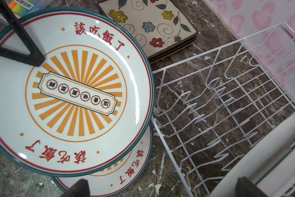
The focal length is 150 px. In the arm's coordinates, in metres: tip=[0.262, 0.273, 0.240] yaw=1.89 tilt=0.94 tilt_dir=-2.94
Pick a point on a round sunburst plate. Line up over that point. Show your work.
Round sunburst plate: pixel (63, 90)
Spot straight below the gripper: (140, 182)
Offset right in the image ≈ -0.116 m
Offset up in the image ≈ 0.105 m
Image right, in the arm's axes = (cos(yaw), sin(yaw)) = (cos(1.89), sin(1.89)) = (-0.314, 0.949)
Image up, in the arm's axes = (-sin(yaw), cos(yaw)) = (-0.949, -0.314)
Move = offset right · image right + offset up · image up = -0.116 · (-0.314, 0.949) + 0.105 · (-0.949, -0.314) = (-0.063, -0.143) m
New position = tip + move = (0.262, 0.273) + (-0.063, -0.143) = (0.199, 0.130) m
Length of the move = √((-0.063)² + (-0.143)²) = 0.156 m
Lined up before the move (within 0.02 m)? 0.156 ≥ 0.02, so no
